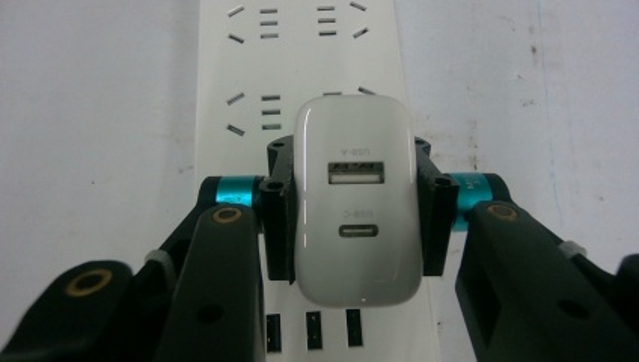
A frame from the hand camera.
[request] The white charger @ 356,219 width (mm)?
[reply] 34 millimeters
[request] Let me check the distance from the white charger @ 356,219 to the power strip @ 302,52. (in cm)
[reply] 8.2 centimeters
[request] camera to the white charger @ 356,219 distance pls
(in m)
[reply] 0.092 meters
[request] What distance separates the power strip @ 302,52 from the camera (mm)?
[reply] 138 millimeters
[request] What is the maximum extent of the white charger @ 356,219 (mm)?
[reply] 62 millimeters
